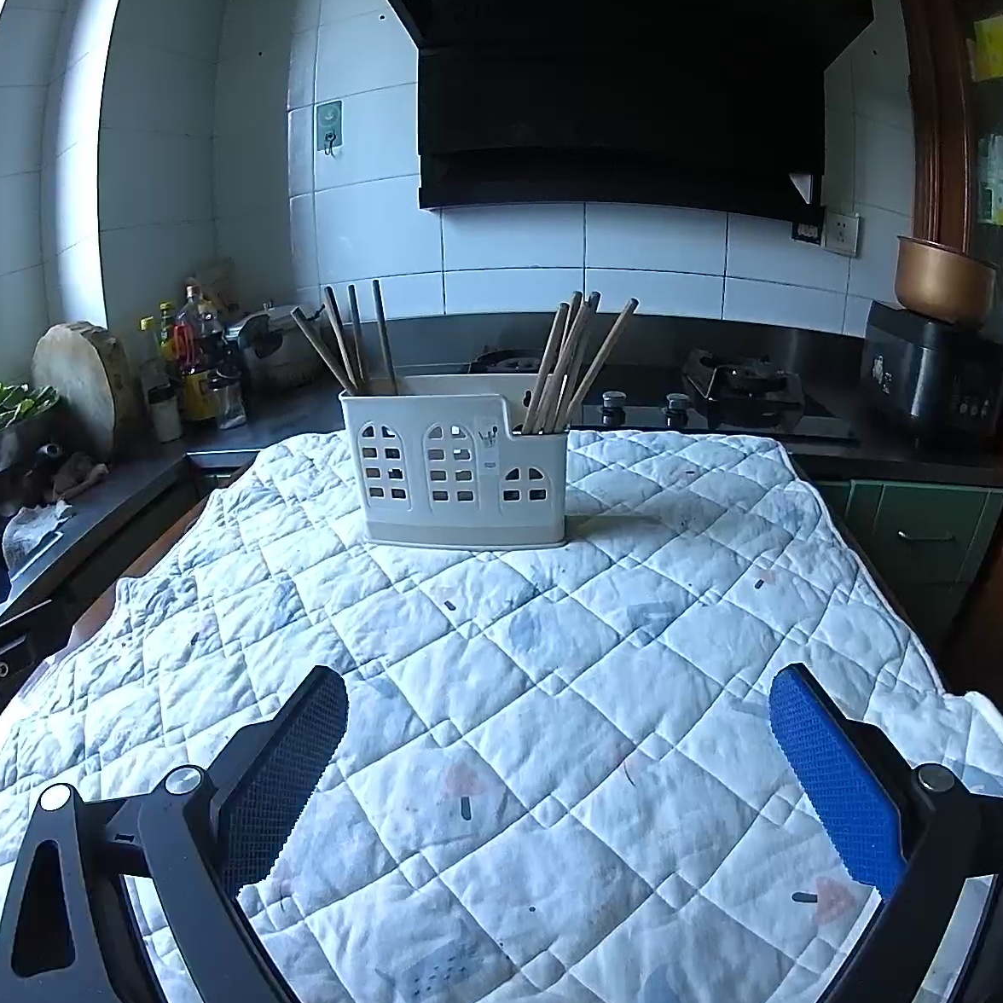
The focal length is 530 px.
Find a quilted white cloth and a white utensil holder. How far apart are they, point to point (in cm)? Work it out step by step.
Quilted white cloth: pixel (558, 833), depth ≈ 23.4 cm
White utensil holder: pixel (444, 472), depth ≈ 43.1 cm
Difference in the image plane ≈ 22.1 cm
Depth difference = 43.1 − 23.4 = 19.7 cm
Distance = √(difference in the image plane² + depth difference²) = √(22.1² + 19.7²) = 29.6 cm
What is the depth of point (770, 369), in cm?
95.5
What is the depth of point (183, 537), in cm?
49.0
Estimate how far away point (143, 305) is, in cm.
82.8
